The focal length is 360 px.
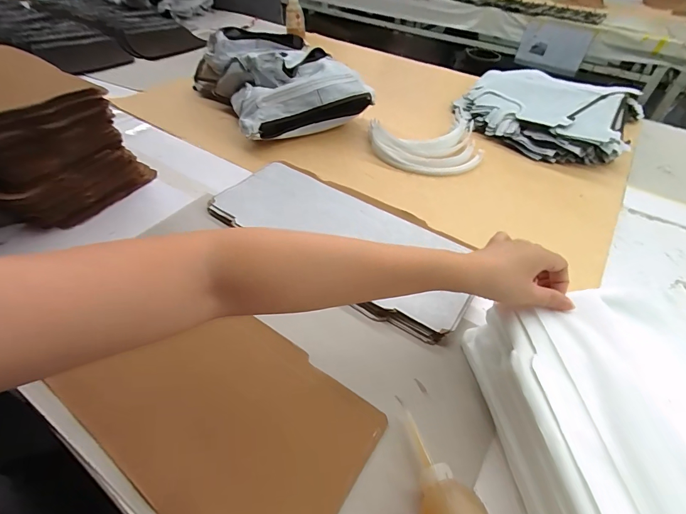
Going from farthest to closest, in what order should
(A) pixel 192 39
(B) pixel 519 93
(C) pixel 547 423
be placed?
1. (A) pixel 192 39
2. (B) pixel 519 93
3. (C) pixel 547 423

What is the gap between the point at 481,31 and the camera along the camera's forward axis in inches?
71.37

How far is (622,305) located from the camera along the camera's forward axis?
0.385 m

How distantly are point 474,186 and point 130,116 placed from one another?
76.3 cm

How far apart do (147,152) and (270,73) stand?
1.007ft

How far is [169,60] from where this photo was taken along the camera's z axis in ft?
3.342

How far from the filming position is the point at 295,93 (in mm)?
723

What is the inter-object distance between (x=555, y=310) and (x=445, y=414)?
15.9cm

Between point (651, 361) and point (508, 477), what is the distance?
0.177m

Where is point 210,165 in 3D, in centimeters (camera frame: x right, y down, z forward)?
(-26.5, -18.3, 72.6)

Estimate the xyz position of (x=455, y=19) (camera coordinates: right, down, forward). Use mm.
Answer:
(560, -1188, 1808)

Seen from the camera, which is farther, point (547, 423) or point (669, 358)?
point (669, 358)

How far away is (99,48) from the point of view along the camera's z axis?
0.970m

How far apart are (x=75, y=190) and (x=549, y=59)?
6.763 feet

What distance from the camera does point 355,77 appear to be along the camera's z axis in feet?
2.589

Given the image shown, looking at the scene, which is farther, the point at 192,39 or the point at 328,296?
the point at 192,39

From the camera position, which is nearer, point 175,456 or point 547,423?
point 547,423

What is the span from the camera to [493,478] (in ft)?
1.117

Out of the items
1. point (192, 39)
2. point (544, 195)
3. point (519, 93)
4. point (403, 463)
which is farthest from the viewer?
point (192, 39)

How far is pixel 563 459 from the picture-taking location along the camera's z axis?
280 mm

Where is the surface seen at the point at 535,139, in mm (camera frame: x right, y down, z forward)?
(410, -251, 773)

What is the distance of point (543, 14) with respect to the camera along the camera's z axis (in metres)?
1.725

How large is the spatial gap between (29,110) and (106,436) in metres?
0.411
